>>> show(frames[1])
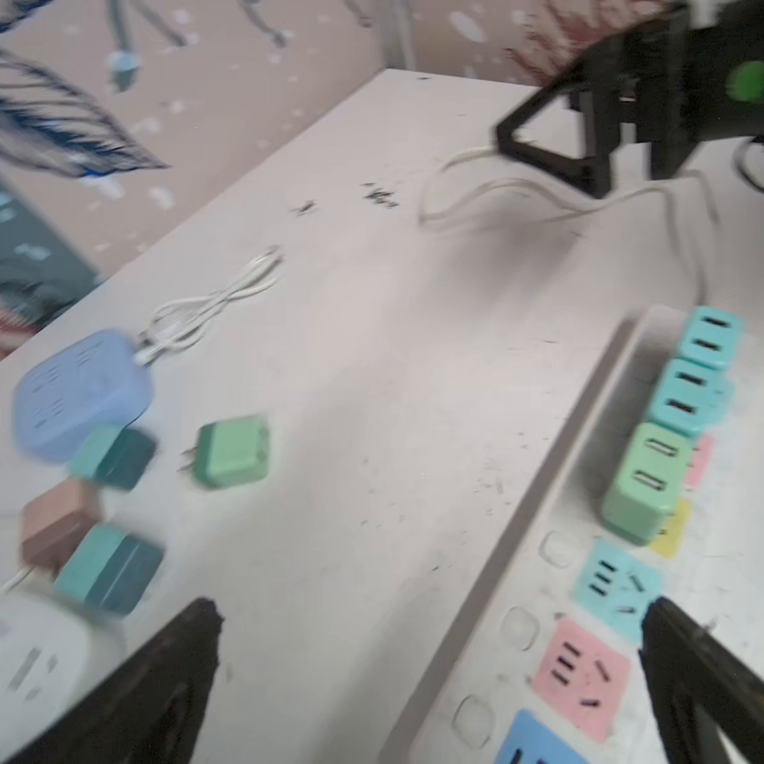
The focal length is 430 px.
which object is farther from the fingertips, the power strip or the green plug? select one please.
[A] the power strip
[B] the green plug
B

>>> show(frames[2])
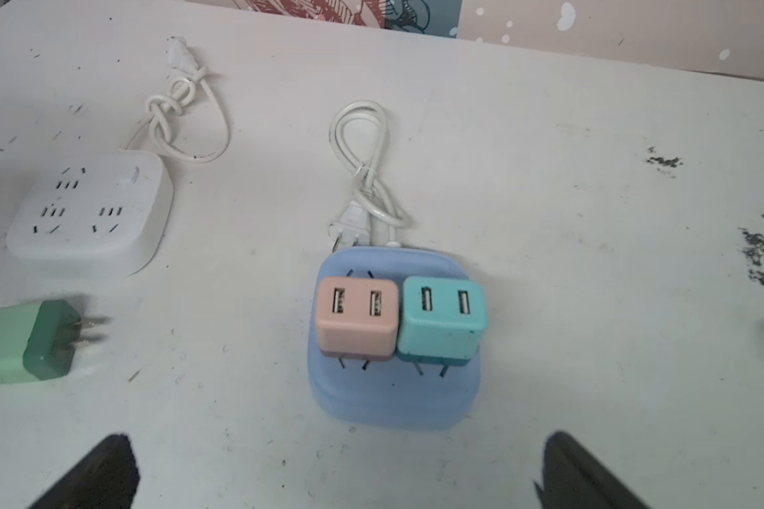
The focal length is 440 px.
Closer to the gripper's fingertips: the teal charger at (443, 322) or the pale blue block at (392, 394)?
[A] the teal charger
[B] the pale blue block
A

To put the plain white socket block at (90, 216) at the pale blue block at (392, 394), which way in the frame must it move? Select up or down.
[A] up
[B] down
B

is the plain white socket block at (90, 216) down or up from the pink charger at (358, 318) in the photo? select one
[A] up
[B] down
A

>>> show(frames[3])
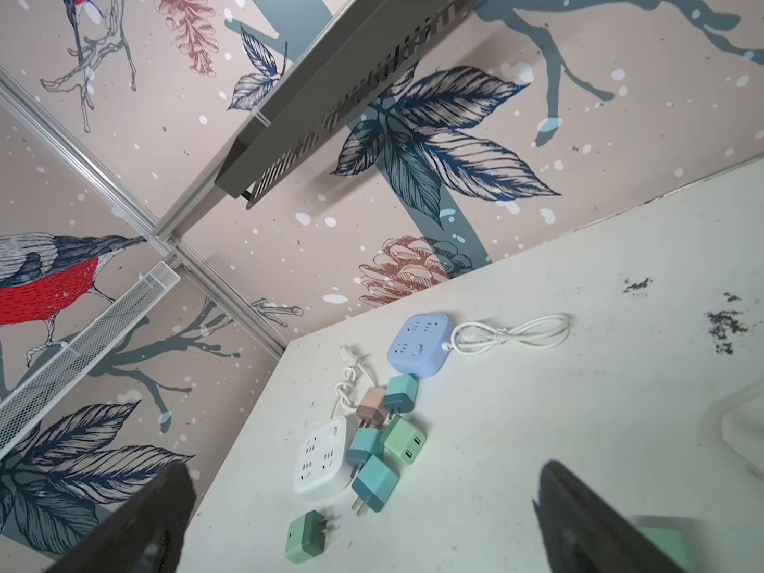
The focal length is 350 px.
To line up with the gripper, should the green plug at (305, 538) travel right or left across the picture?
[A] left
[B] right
B

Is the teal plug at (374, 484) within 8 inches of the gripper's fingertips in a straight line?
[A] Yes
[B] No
B

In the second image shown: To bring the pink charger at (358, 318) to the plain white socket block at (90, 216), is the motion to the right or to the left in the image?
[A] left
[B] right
A

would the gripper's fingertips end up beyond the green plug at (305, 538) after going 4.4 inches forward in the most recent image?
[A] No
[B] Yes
A

